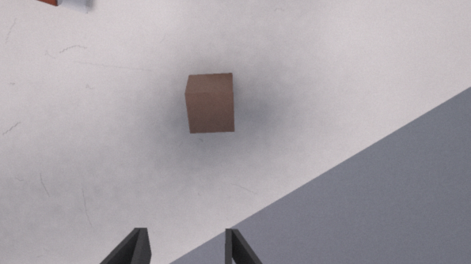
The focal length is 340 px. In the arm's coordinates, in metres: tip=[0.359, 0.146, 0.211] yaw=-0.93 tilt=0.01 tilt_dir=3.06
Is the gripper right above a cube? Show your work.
Cube: pixel (210, 103)
Going straight down, the gripper lands at: (208, 63)
Offset right in the image: about 0.002 m
Offset up in the image: about -0.013 m
Image right, in the arm's axes = (cos(yaw), sin(yaw)) = (cos(-0.93), sin(-0.93)) = (0.598, -0.802)
Image up, in the arm's axes = (-sin(yaw), cos(yaw)) = (0.802, 0.598)
Move = offset right * image right + offset up * image up = 0.002 * (0.598, -0.802) + (-0.013) * (0.802, 0.598) = (-0.009, -0.009) m
Target = tip + move = (0.359, 0.146) + (-0.009, -0.009) = (0.350, 0.137) m
Length of the move = sqrt((-0.009)^2 + (-0.009)^2) = 0.013 m
Lined up (within 0.02 m)? 0.013 < 0.02, so yes
